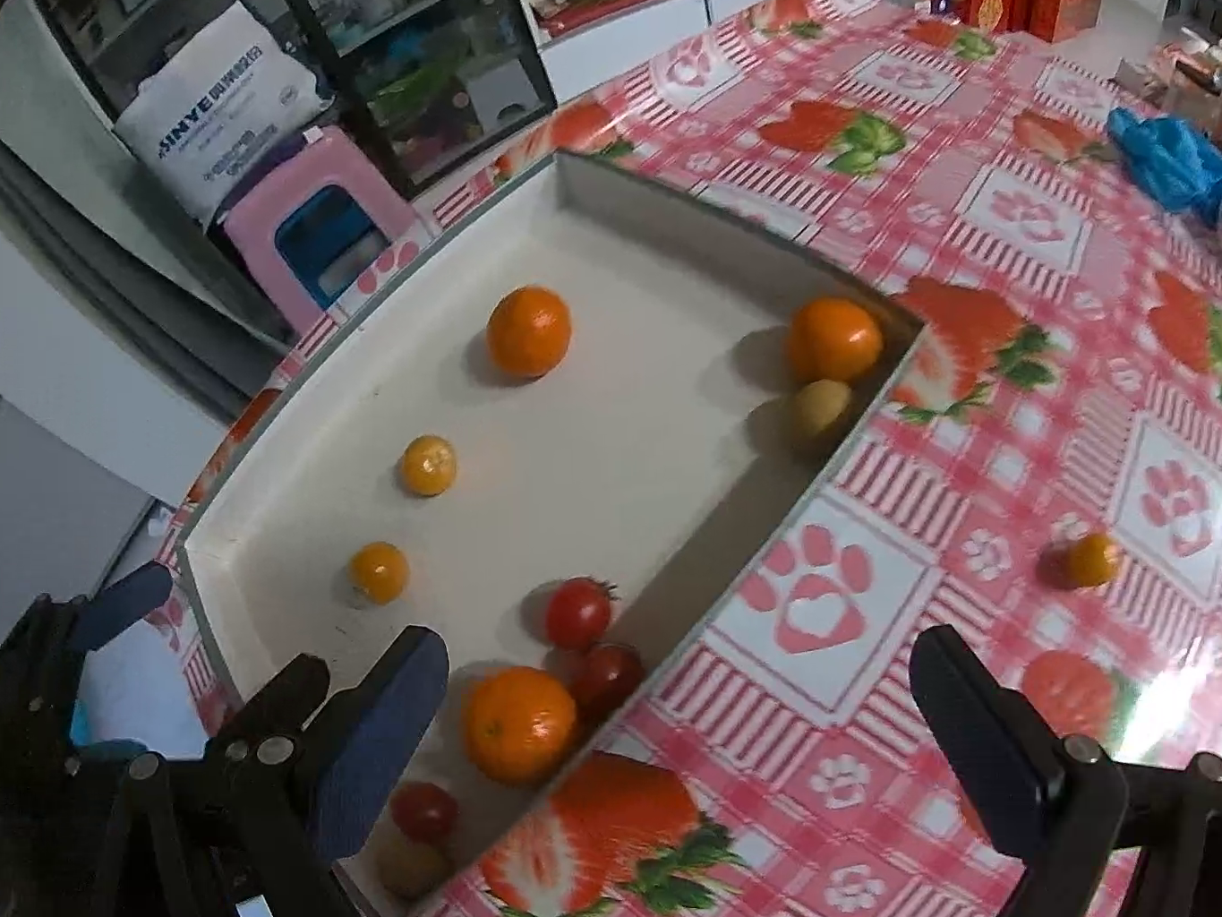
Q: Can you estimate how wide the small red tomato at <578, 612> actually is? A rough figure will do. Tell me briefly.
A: About 2 centimeters across.
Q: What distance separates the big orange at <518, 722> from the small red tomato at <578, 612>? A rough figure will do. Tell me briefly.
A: 4 centimeters or so.
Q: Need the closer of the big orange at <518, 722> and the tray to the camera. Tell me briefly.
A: Pretty sure it's the big orange.
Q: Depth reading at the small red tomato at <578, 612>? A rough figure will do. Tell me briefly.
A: I'd say 17 centimeters.
